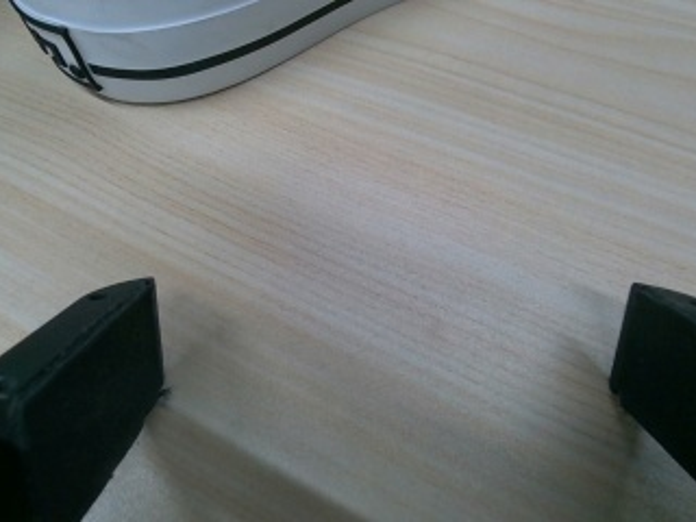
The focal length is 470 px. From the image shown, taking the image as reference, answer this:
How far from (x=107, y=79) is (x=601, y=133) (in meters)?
0.136

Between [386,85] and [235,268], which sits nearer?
[235,268]

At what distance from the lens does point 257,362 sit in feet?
0.327

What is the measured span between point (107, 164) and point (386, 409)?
9.4 centimetres

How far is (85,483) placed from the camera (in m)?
0.062

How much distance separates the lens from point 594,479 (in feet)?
0.295

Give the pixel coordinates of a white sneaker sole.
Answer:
(181,42)

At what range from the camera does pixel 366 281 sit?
108 millimetres

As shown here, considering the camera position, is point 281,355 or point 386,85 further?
point 386,85

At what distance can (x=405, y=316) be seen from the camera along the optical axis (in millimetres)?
104

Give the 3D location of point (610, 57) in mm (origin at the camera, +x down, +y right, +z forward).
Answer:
(-61, 78, 142)

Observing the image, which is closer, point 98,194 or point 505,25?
point 98,194

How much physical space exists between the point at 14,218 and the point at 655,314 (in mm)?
138

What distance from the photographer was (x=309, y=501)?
0.088 metres

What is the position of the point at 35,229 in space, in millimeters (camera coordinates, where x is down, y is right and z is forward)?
(-8, -77, 114)

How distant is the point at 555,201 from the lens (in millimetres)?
118

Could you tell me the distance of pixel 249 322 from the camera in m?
0.103
